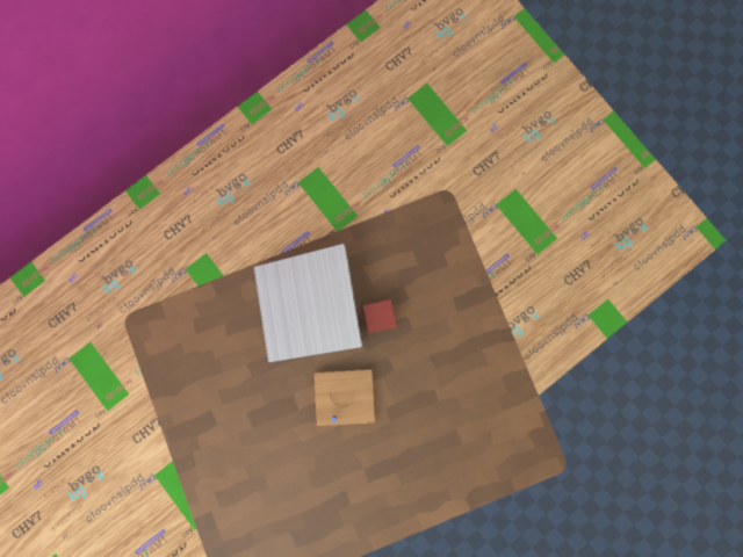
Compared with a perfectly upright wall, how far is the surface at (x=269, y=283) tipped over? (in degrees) 63
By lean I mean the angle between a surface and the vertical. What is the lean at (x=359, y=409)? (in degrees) 89
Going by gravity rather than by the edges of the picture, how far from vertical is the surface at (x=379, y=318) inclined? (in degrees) 90
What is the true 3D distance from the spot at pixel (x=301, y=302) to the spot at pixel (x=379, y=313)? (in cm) 10.2
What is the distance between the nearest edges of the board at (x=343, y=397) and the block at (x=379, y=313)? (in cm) 4.7
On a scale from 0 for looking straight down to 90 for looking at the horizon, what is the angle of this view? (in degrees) 6
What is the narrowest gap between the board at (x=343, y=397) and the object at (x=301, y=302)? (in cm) 2.3
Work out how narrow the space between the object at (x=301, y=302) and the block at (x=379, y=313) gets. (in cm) 1.0
